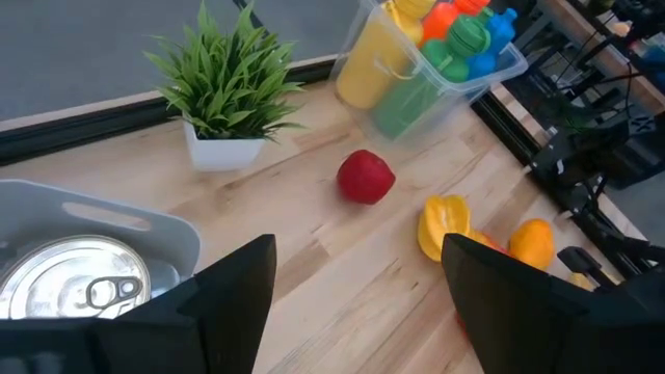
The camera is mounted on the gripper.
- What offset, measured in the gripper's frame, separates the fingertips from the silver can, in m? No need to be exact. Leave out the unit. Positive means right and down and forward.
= (-0.19, 0.08, 0.10)
